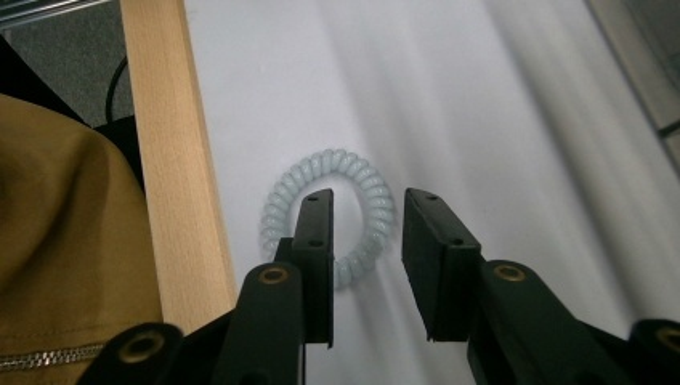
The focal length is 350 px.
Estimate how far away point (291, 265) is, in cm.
7.1
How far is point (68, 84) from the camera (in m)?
0.999
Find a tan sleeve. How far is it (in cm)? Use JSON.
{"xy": [79, 286], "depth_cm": 17.1}
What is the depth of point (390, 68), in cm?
15.4
